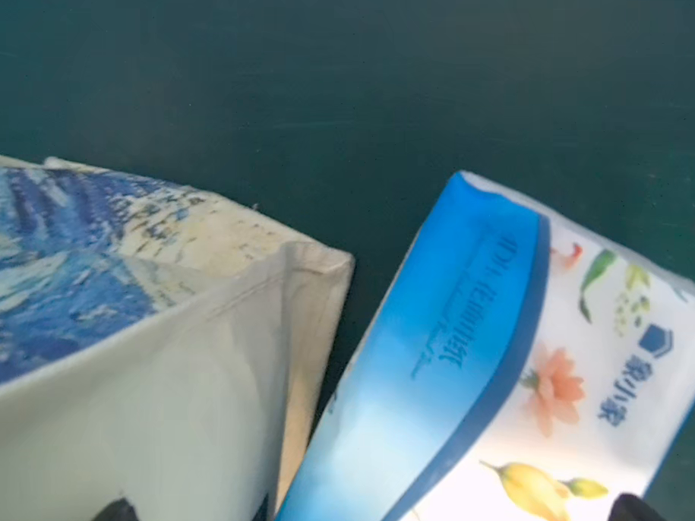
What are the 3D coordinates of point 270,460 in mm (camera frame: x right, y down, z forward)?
(-23, 57, 157)

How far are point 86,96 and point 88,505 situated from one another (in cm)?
19.7

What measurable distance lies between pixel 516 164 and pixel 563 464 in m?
0.114

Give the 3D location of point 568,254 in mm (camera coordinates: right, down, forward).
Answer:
(48, -1, 109)

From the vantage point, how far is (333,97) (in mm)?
210

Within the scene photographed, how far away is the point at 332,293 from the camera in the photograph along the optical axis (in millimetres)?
209

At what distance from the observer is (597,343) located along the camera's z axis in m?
0.108

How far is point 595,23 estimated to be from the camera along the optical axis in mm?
184

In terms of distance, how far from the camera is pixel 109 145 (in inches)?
9.33

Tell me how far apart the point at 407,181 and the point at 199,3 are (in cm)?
11.7

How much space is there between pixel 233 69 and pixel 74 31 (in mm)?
81

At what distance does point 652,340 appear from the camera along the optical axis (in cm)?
10.5

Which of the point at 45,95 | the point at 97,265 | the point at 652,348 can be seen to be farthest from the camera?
the point at 45,95

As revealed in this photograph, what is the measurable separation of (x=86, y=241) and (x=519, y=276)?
15.2cm

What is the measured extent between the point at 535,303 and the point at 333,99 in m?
0.131

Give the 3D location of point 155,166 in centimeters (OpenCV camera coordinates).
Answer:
(-8.7, -4.0, 23.2)

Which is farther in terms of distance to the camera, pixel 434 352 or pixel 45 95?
pixel 45 95

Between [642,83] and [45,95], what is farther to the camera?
[45,95]

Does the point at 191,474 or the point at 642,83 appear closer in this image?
the point at 191,474

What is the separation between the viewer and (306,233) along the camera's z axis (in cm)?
21.5

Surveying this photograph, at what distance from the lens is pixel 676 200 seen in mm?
181

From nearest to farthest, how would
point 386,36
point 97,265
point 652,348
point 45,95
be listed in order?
point 652,348
point 97,265
point 386,36
point 45,95

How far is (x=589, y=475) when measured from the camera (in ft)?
0.358
